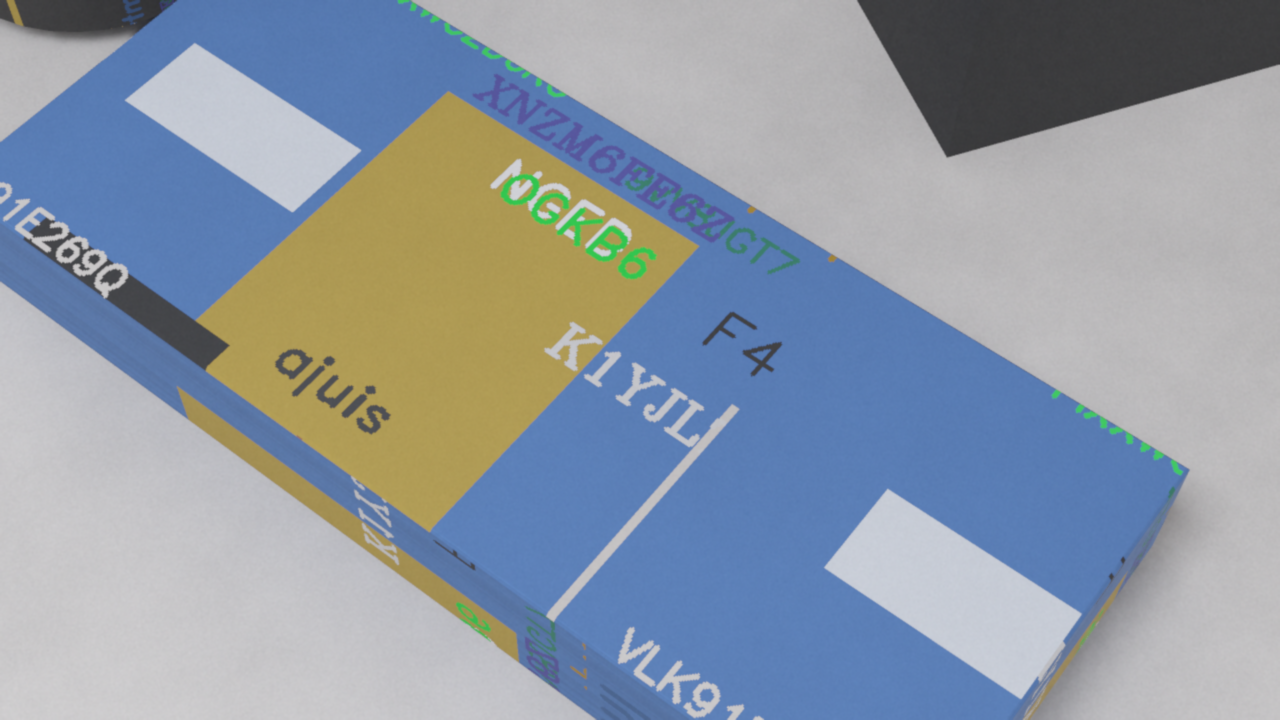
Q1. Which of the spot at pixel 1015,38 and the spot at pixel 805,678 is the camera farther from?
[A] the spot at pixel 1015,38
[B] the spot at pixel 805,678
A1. A

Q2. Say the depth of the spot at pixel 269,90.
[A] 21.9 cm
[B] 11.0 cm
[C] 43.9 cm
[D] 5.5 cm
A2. C

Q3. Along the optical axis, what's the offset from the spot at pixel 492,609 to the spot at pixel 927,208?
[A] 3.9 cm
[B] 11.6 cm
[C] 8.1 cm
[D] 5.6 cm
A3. C

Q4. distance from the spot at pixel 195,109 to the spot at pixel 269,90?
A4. 1.7 cm

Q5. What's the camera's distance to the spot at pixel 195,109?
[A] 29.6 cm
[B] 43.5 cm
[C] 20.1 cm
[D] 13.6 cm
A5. B

